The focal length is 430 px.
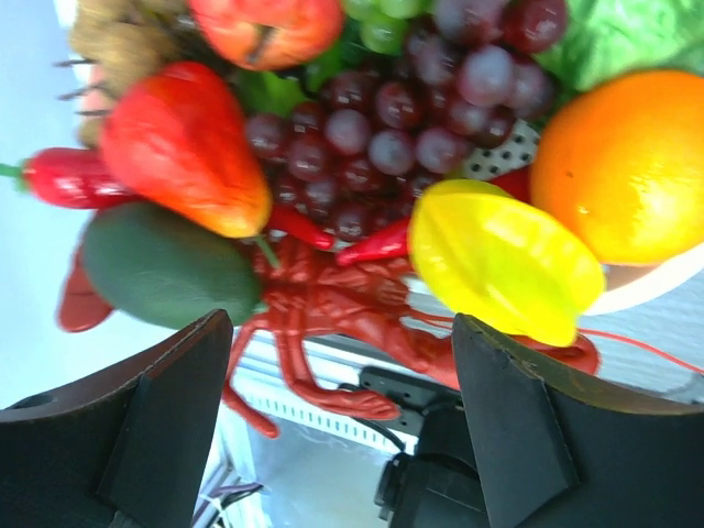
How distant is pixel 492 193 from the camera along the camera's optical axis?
16.1 cm

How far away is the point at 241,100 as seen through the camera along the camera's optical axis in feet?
0.774

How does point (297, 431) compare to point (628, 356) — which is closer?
point (628, 356)

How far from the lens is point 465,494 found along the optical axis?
294 millimetres

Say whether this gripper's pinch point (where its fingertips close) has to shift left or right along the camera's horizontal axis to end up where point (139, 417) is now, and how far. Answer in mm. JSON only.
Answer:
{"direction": "left", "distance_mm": 38}

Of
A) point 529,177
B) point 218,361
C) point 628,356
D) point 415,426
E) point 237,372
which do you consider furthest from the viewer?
point 237,372

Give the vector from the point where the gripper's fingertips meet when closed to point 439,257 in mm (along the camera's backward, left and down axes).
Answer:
(-19, -37, -21)

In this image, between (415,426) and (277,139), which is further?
(415,426)

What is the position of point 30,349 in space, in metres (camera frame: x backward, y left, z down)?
(-0.323, 0.244, 0.063)

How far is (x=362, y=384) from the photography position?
42.9cm

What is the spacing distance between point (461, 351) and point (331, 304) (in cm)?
10.3

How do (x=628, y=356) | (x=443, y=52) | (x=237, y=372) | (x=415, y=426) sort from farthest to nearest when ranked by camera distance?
(x=237, y=372), (x=415, y=426), (x=628, y=356), (x=443, y=52)

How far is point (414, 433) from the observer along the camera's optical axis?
417 mm

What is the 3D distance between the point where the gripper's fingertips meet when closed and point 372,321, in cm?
8.0

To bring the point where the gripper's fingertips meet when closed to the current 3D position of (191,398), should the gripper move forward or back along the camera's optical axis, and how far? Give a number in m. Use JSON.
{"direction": "back", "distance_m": 0.039}

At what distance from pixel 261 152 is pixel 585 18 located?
0.445ft

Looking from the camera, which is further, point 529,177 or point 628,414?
point 529,177

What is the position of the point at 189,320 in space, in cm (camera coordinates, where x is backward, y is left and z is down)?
(-19.7, 7.4, 2.5)

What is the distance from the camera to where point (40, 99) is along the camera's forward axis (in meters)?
0.293

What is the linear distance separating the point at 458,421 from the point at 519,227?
0.258 m

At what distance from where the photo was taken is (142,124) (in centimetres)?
16.5

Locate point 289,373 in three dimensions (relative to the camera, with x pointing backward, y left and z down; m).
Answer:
(-0.229, 0.033, 0.057)

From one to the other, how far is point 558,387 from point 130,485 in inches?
3.25

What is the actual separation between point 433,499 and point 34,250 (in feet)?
1.097

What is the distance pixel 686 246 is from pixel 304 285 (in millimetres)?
169

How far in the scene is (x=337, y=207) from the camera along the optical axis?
0.713 ft

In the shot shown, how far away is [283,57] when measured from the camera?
0.628 ft
